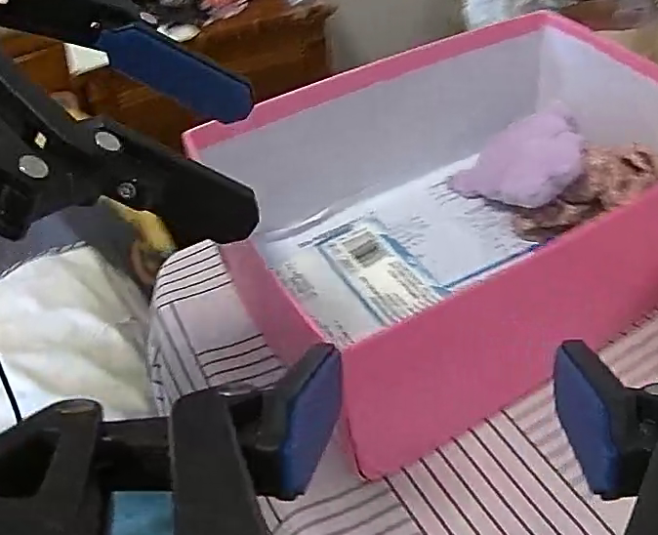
Operator: quick check: the spot at (227, 55) or the spot at (541, 53) closer to cam? Answer in a sentence.
Robot: In this photo, of the spot at (227, 55) and the spot at (541, 53), the one closer to the camera is the spot at (541, 53).
Operator: Who's closer to the camera, the spot at (440, 529) or the spot at (462, 204)? Answer in a sentence.
Robot: Between the spot at (440, 529) and the spot at (462, 204), the lens is nearest to the spot at (440, 529).
Operator: Next, the distance between the spot at (462, 204) and the spot at (268, 132). Answer in a sentence.
Robot: The direct distance between the spot at (462, 204) and the spot at (268, 132) works out to 14.6 cm.
